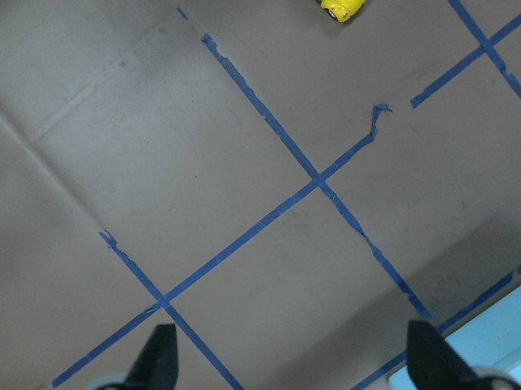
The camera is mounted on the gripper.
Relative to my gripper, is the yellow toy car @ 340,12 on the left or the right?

right

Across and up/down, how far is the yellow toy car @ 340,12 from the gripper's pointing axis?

The gripper should go 7.1 centimetres to the right and 23.1 centimetres up.

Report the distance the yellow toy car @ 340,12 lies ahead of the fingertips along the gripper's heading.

It's 26.4 centimetres.

